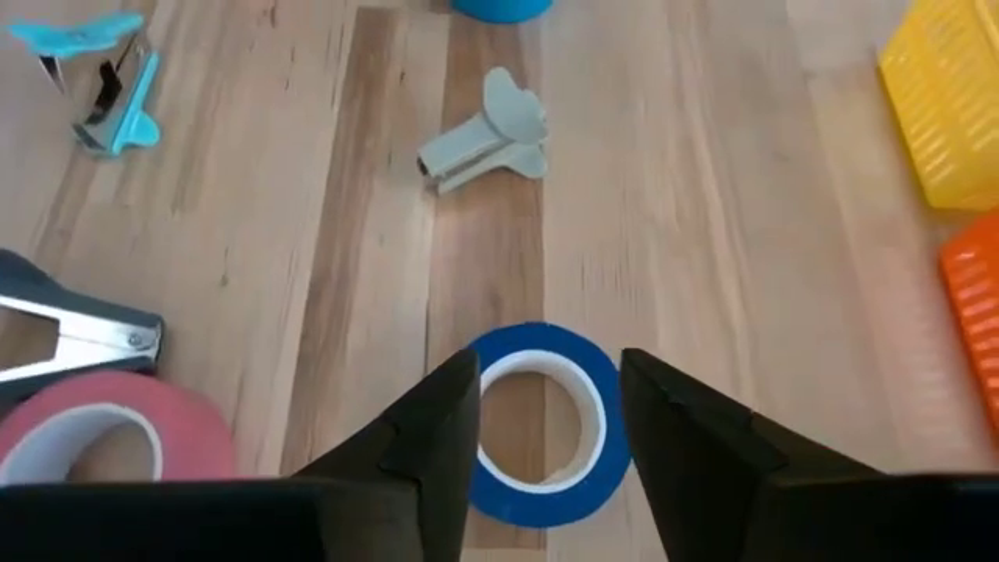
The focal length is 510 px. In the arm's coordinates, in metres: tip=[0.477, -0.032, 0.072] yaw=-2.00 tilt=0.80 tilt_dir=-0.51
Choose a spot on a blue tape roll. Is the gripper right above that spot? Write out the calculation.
Blue tape roll: pixel (537, 420)
Spot straight below the gripper: (523, 424)
Offset right in the picture ≈ 0.005 m
Offset up in the picture ≈ 0.002 m
Picture right, in the arm's axes = (cos(yaw), sin(yaw)) = (cos(-2.00), sin(-2.00)) = (-0.416, -0.909)
Picture up, in the arm's axes = (-sin(yaw), cos(yaw)) = (0.909, -0.416)
Move = offset right · picture right + offset up · picture up = 0.005 · (-0.416, -0.909) + 0.002 · (0.909, -0.416) = (0.000, -0.005) m
New position = tip + move = (0.477, -0.032) + (0.000, -0.005) = (0.477, -0.037) m
Length of the move = √(0.000² + (-0.005)²) = 0.005 m
Lined up (within 0.02 m)? 0.005 < 0.02, so yes
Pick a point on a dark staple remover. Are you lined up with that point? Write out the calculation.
Dark staple remover: pixel (71, 319)
Spot straight below the gripper: (523, 424)
Offset right in the picture ≈ -0.146 m
Offset up in the picture ≈ 0.027 m
Picture right, in the arm's axes = (cos(yaw), sin(yaw)) = (cos(-2.00), sin(-2.00)) = (-0.416, -0.909)
Picture up, in the arm's axes = (-sin(yaw), cos(yaw)) = (0.909, -0.416)
Move = offset right · picture right + offset up · picture up = -0.146 · (-0.416, -0.909) + 0.027 · (0.909, -0.416) = (0.085, 0.121) m
New position = tip + move = (0.477, -0.032) + (0.085, 0.121) = (0.562, 0.089) m
Length of the move = √(0.085² + 0.121²) = 0.148 m
Lined up (within 0.02 m)? 0.148 ≥ 0.02, so no
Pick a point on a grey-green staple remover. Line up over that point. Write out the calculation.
Grey-green staple remover: pixel (487, 139)
Spot straight below the gripper: (523, 424)
Offset right in the picture ≈ -0.016 m
Offset up in the picture ≈ 0.103 m
Picture right, in the arm's axes = (cos(yaw), sin(yaw)) = (cos(-2.00), sin(-2.00)) = (-0.416, -0.909)
Picture up, in the arm's axes = (-sin(yaw), cos(yaw)) = (0.909, -0.416)
Move = offset right · picture right + offset up · picture up = -0.016 · (-0.416, -0.909) + 0.103 · (0.909, -0.416) = (0.100, -0.028) m
New position = tip + move = (0.477, -0.032) + (0.100, -0.028) = (0.577, -0.060) m
Length of the move = √(0.100² + (-0.028)²) = 0.104 m
Already lined up (within 0.02 m)? 0.104 ≥ 0.02, so no
